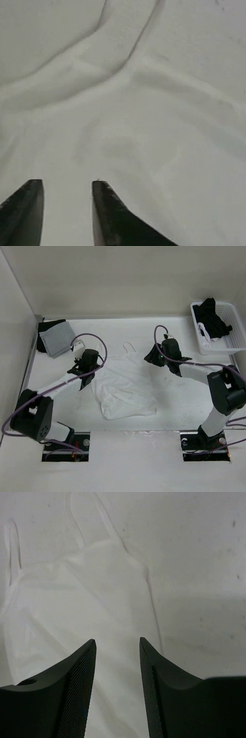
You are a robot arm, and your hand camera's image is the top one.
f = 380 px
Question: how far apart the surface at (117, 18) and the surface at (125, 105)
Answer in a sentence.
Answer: That's roughly 6 cm.

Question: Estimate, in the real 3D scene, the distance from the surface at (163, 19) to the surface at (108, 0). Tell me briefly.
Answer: Somewhere around 4 cm.

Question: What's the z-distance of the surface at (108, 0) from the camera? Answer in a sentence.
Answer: I'd estimate 26 cm.

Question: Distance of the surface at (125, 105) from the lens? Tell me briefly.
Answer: Approximately 26 cm.

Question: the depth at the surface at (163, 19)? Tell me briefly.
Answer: About 28 cm.

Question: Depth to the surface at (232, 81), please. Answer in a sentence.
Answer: The surface at (232, 81) sits about 30 cm away.

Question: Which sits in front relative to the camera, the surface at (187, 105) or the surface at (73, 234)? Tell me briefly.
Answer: The surface at (73, 234), by the look of it.

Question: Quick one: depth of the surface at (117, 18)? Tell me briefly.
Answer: Maybe 26 cm.

